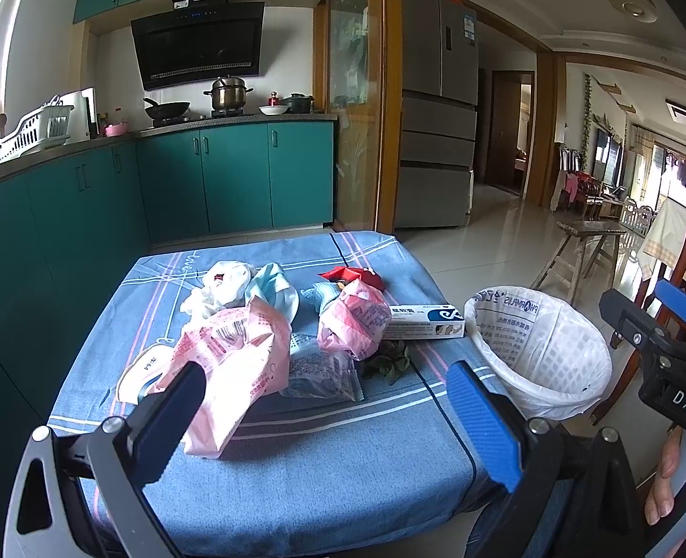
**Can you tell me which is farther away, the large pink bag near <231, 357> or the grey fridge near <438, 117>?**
Of the large pink bag near <231, 357> and the grey fridge near <438, 117>, the camera is farther from the grey fridge.

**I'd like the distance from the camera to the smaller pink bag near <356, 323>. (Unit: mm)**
Seen from the camera, the smaller pink bag near <356, 323> lies at a depth of 265 mm.

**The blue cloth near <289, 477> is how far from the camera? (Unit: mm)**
From the lens, the blue cloth near <289, 477> is about 194 mm away.

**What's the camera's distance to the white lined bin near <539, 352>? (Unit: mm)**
The estimated depth of the white lined bin near <539, 352> from the camera is 487 mm.

